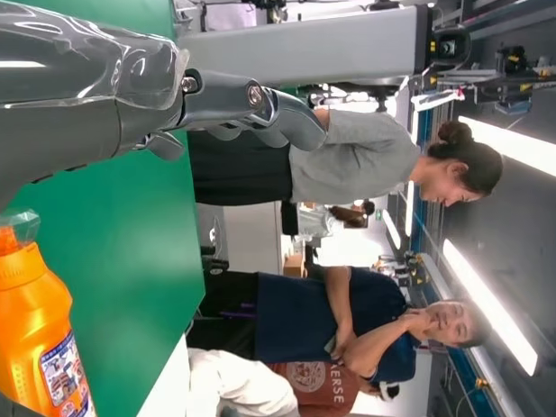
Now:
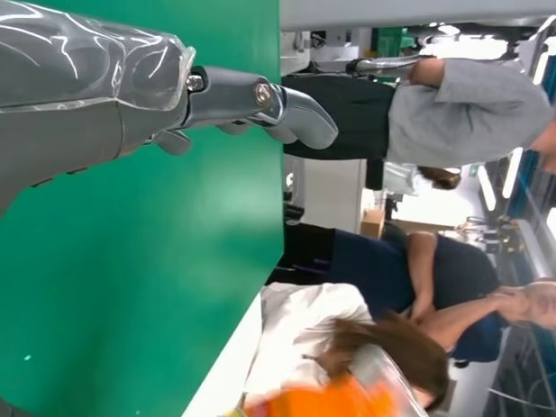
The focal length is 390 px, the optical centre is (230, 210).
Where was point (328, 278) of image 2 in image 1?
[255, 322]
